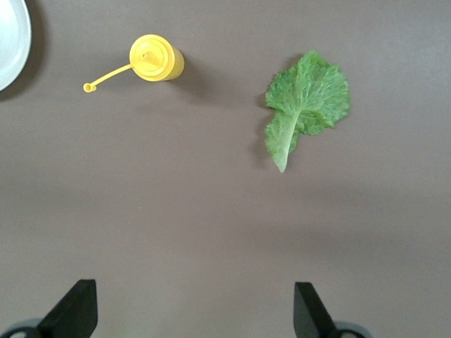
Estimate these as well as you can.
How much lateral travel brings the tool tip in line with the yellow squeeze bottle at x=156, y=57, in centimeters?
left 5.3 centimeters

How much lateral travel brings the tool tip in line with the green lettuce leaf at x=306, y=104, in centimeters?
right 13.7 centimeters

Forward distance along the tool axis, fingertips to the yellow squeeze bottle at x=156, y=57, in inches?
7.9 inches

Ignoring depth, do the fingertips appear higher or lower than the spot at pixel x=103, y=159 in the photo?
lower

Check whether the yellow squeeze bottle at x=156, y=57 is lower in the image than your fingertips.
no

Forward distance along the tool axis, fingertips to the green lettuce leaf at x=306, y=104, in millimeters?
336 millimeters

